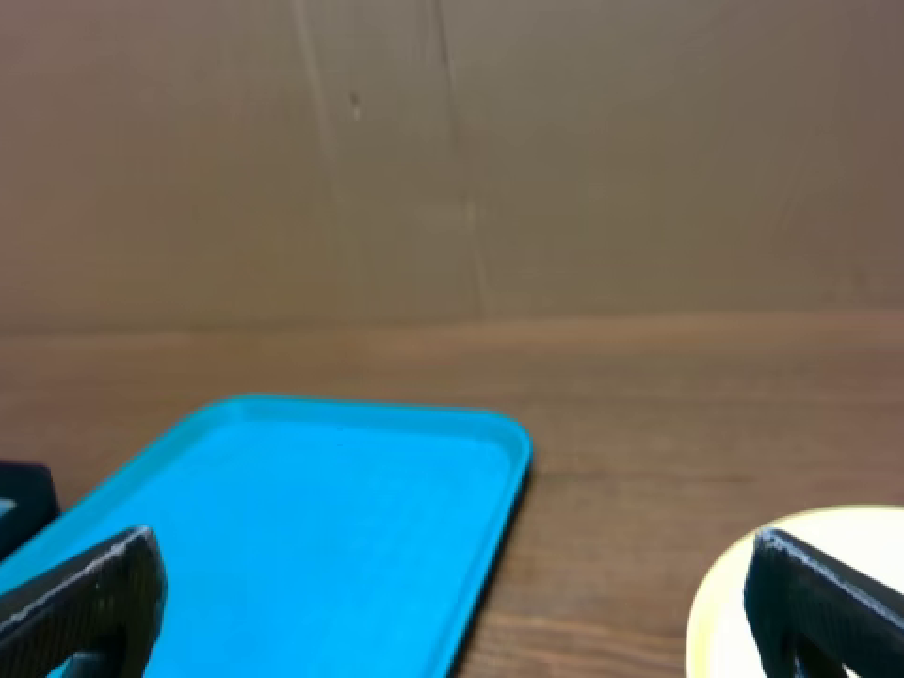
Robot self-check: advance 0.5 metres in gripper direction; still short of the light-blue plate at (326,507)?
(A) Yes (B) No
(B) No
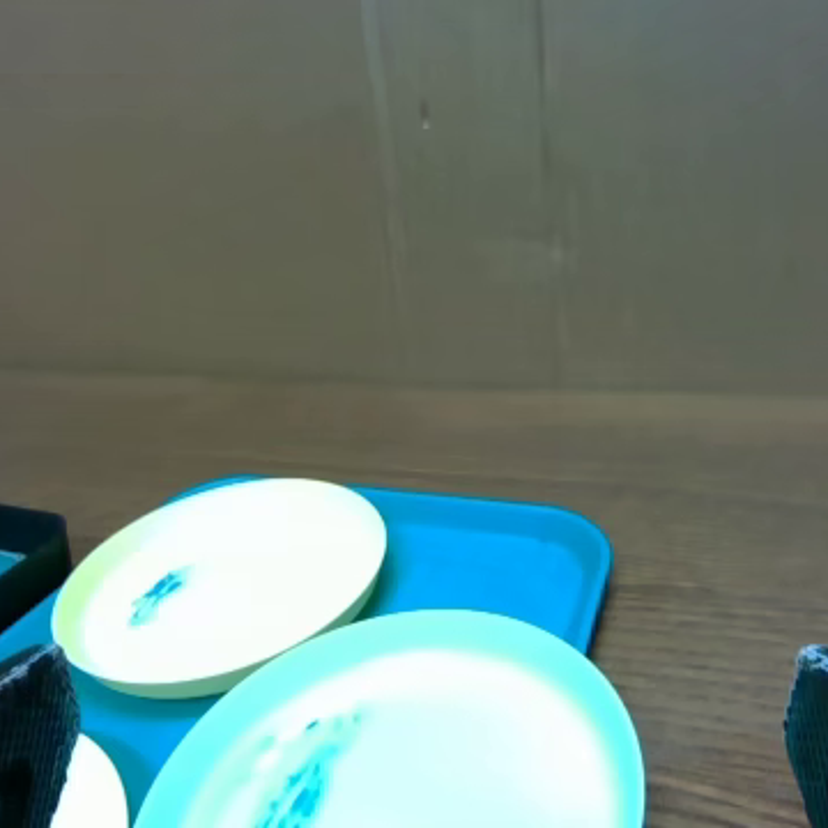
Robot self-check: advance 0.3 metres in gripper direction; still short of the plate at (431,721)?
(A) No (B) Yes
(A) No
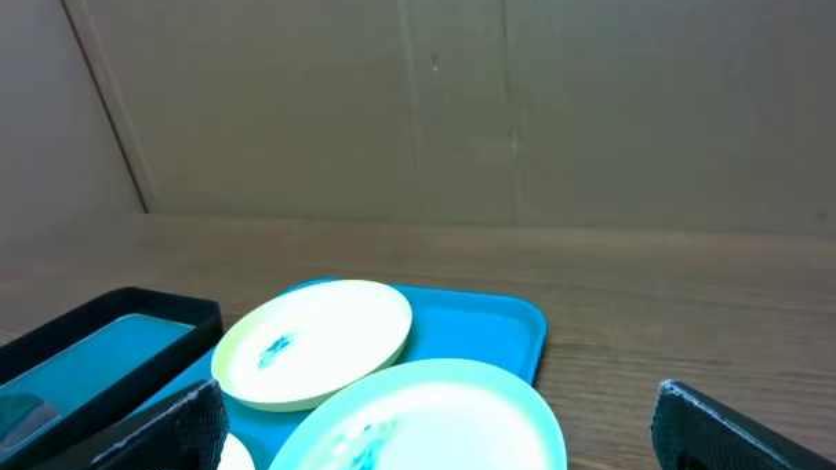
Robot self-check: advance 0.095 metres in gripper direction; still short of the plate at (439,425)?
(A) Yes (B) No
(A) Yes
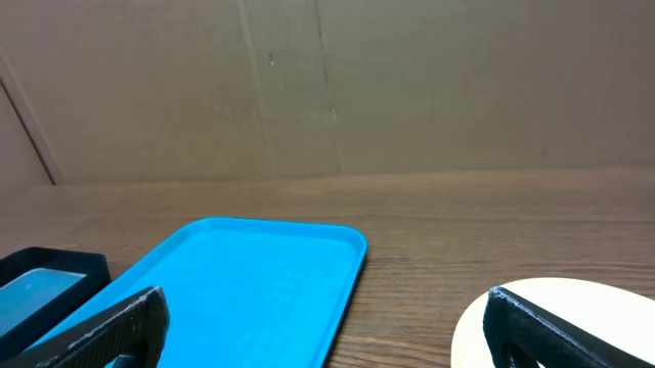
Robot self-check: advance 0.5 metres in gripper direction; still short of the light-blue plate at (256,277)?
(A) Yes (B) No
(B) No
